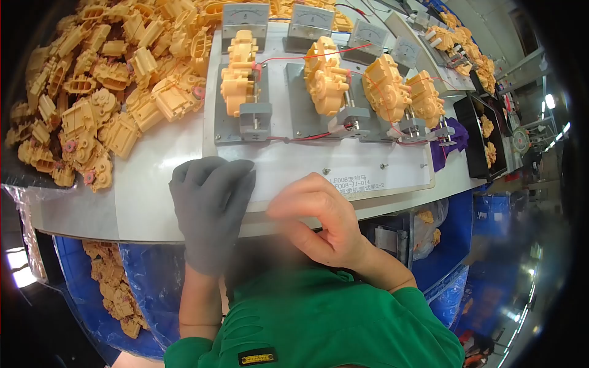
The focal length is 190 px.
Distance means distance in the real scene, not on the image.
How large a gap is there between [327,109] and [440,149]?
0.410 metres

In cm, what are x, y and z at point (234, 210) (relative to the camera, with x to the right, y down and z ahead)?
(-5.6, 3.0, 19.1)

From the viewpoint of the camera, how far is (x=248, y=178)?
0.202 meters

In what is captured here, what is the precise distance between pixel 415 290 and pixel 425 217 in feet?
2.013

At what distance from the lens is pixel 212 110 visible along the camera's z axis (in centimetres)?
21.4

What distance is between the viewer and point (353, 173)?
0.253m

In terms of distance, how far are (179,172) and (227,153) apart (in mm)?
64

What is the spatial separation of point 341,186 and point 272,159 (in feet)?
0.321

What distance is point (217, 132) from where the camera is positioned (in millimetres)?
209

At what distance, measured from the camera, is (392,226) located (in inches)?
20.49

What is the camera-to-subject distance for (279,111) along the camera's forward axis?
238 millimetres

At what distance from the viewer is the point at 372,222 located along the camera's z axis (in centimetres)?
64.5

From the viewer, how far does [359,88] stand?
10.15 inches

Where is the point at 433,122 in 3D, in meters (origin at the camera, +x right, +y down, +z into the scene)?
(0.234, -0.095, 0.225)

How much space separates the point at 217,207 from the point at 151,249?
1.156ft

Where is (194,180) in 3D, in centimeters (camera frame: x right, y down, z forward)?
(-9.3, -0.1, 17.4)

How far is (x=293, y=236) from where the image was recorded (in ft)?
0.521
